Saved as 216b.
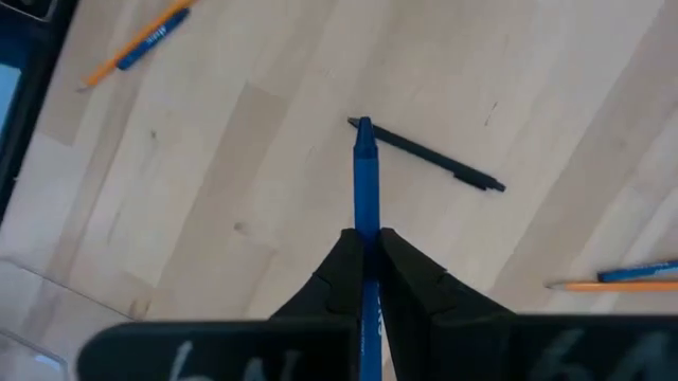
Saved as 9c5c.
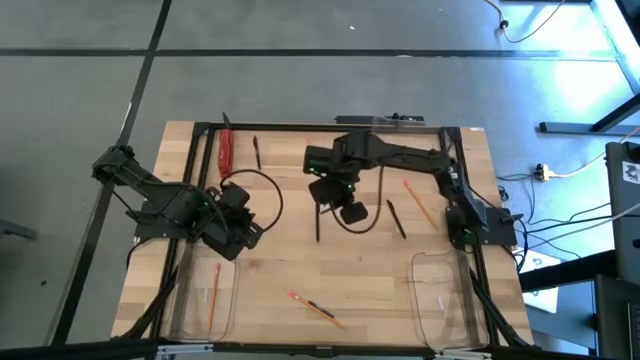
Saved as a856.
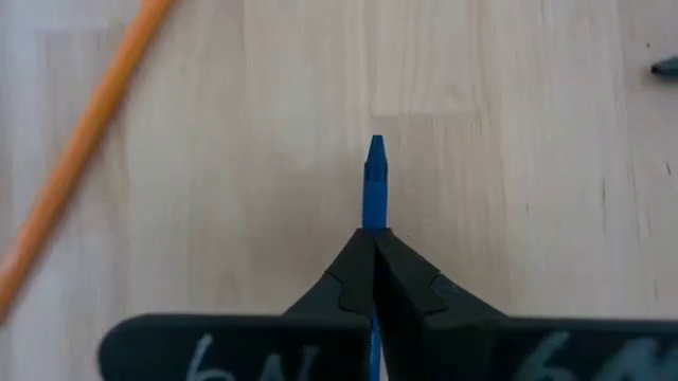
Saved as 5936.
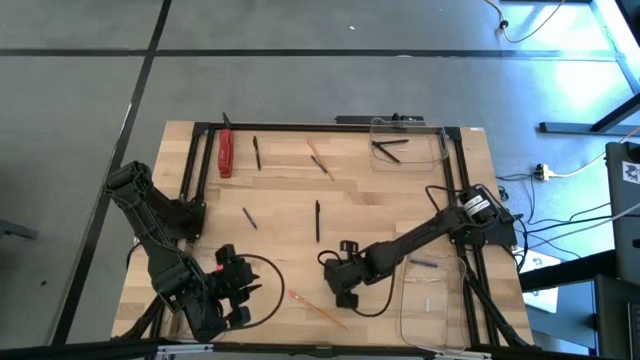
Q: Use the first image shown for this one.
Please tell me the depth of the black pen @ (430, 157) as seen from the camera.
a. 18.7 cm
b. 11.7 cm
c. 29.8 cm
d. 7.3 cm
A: c. 29.8 cm
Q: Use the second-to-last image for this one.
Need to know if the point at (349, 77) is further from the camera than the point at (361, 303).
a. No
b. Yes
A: b. Yes
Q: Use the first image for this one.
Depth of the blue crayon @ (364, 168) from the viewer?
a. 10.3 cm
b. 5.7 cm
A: a. 10.3 cm
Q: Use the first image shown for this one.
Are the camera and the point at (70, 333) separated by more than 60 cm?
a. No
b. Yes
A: a. No
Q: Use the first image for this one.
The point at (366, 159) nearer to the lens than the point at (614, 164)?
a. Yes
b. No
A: a. Yes
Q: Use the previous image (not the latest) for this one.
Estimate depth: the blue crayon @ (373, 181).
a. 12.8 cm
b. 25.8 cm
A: a. 12.8 cm
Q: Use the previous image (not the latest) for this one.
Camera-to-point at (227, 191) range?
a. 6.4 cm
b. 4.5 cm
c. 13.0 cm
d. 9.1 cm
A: c. 13.0 cm
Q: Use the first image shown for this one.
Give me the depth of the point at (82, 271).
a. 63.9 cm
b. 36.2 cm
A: b. 36.2 cm
